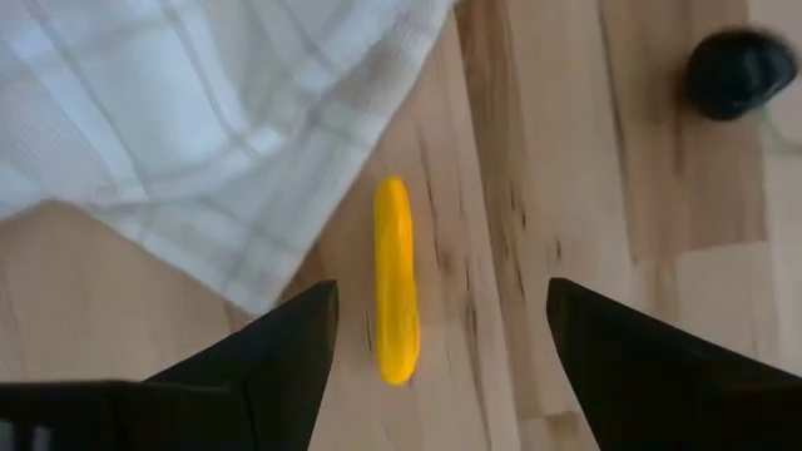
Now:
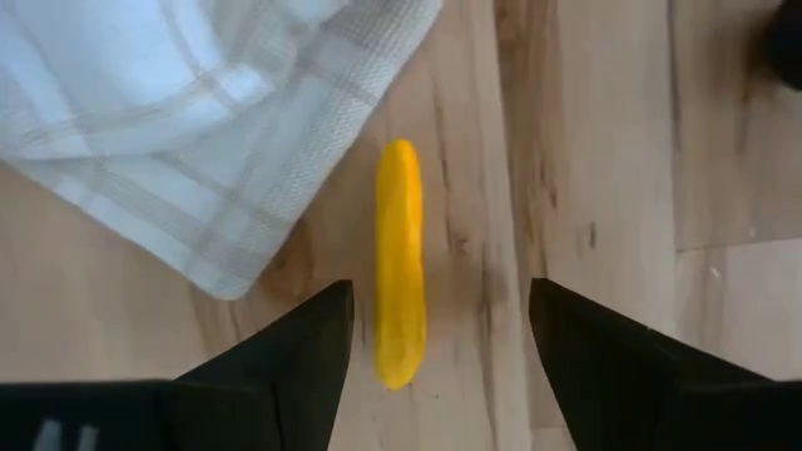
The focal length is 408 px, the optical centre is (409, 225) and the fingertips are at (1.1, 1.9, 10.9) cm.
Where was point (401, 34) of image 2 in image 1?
[388, 94]
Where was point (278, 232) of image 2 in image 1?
[295, 256]
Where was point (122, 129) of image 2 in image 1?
[172, 180]
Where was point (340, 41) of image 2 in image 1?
[339, 103]
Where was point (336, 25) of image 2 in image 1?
[336, 91]
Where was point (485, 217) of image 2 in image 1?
[466, 239]
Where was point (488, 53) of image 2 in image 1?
[461, 102]
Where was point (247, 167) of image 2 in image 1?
[268, 204]
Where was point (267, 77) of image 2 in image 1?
[284, 134]
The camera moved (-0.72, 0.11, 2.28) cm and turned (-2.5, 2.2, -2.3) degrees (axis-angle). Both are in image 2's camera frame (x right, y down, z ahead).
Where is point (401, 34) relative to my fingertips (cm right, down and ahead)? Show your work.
Same point in image 1: (388, 94)
Lens distortion: small
Corrected for the turn = (388, 94) rotated by (2.5, -2.2, 2.3) degrees = (378, 73)
Disparity in y = 73 − 34 = 39 px
Pixels from centre = 73 − 225 = -152 px
Depth = (focal length × move down − pixels from centre × move ahead) ÷ disparity = (408 × 0.11 − (-152) × 2.28) ÷ 39 = (44.88 − (-346.56)) ÷ 39 = 391.44 ÷ 39 = 10.0 cm
Right of the camera = (x − centre x) × depth ÷ focal length = (401 − 409) × 10.0 ÷ 408 = -0.2 cm
Down from the camera = (y − centre y) × depth ÷ focal length = (34 − 225) × 10.0 ÷ 408 = -4.7 cm
From the fingertips = (right, down, depth) − fingertips = (-0.2, -4.7, 10.0) − (1.1, 1.9, 10.9) = (-1.3, -6.6, -0.9) cm
Between the fingers? no
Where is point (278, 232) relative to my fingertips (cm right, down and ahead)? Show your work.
Same point in image 1: (295, 256)
Lens distortion: small
Corrected for the turn = (295, 256) rotated by (2.5, -2.2, 2.3) degrees = (277, 233)
Disparity in x = 277 − 278 = -1 px, too small to triangulate
Depth ≈ 10.6 cm
Right of the camera = (x − centre x) × depth ÷ focal length = (278 − 409) × 10.6 ÷ 408 = -3.4 cm
Down from the camera = (y − centre y) × depth ÷ focal length = (232 − 225) × 10.6 ÷ 408 = 0.2 cm
From the fingertips = (right, down, depth) − fingertips = (-3.4, 0.2, 10.6) − (1.1, 1.9, 10.9) = (-4.5, -1.7, -0.3) cm
Between the fingers? maybe
